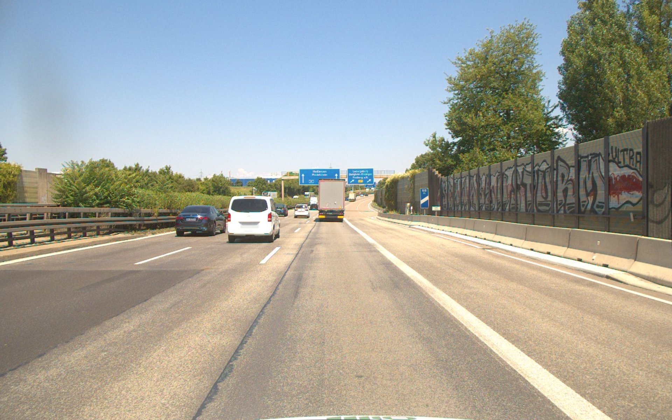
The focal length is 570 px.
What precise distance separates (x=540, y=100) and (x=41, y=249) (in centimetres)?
3666

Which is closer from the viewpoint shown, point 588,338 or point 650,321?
point 588,338

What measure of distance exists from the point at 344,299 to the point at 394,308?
3.26 ft

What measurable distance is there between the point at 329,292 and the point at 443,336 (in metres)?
3.64

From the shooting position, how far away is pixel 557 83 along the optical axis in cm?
4120

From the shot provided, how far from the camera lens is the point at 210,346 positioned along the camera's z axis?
20.2ft

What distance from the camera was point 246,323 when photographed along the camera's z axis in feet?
24.4

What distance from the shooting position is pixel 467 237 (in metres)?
26.0

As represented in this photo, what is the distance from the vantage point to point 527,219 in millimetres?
23243

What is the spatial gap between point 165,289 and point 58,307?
6.67 ft

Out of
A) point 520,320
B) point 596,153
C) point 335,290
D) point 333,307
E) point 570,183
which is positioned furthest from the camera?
point 570,183

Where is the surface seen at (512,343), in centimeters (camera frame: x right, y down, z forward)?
(197, 150, 648)

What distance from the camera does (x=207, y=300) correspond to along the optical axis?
9.32m

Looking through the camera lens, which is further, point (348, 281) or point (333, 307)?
point (348, 281)

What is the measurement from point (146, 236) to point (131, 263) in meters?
12.9

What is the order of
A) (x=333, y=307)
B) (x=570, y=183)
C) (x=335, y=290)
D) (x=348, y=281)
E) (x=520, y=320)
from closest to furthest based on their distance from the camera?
1. (x=520, y=320)
2. (x=333, y=307)
3. (x=335, y=290)
4. (x=348, y=281)
5. (x=570, y=183)

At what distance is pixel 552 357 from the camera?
5904 mm

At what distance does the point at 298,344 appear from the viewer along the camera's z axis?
20.8 ft

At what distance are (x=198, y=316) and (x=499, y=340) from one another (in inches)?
161

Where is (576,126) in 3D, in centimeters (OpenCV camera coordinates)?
(1784, -576, 4287)

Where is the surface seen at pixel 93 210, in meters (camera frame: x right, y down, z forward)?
(-10.19, 0.16, 23.18)

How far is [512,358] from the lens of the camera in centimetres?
586
